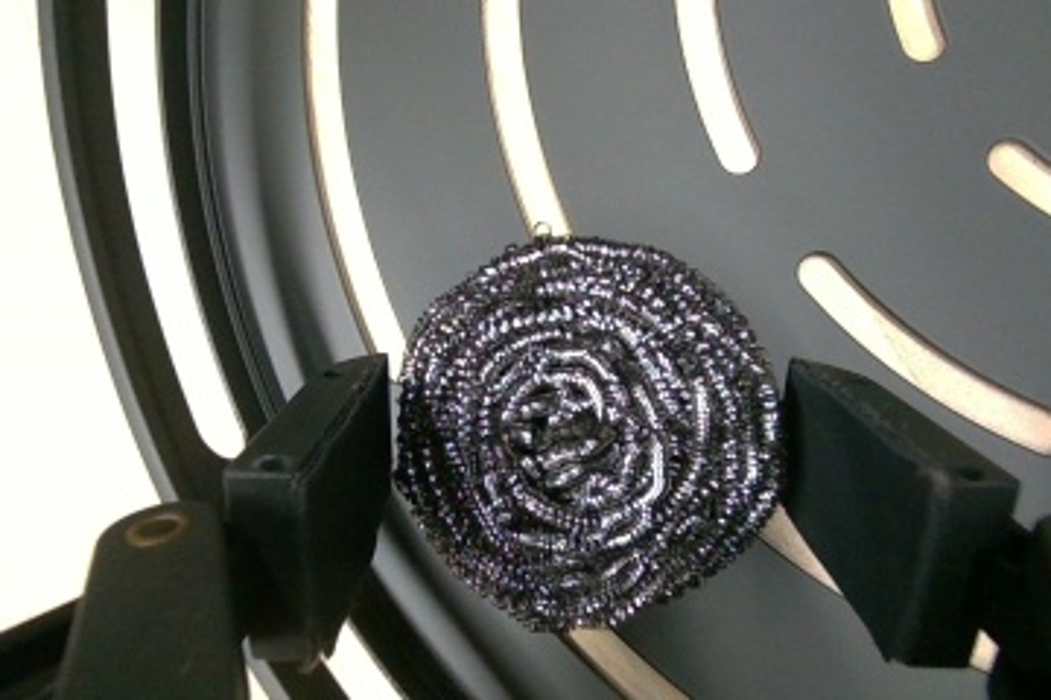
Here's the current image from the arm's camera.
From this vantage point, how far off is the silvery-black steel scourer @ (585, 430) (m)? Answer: 0.079 m
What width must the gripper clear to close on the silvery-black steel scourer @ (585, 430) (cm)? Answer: 4.9 cm
